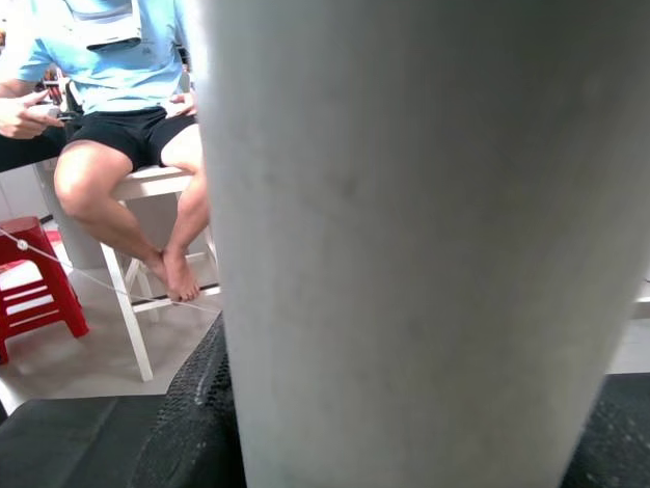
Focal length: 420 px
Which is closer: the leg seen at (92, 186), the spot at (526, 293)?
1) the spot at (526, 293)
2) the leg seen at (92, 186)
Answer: 1
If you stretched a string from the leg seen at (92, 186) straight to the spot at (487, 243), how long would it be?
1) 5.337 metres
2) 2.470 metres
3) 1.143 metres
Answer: 3
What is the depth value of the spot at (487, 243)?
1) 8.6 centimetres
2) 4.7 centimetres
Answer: 2
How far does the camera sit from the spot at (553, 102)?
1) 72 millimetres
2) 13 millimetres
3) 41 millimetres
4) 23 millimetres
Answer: 3
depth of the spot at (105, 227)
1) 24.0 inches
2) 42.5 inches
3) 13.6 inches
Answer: 2
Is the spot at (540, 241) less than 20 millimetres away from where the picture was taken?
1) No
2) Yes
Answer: 1
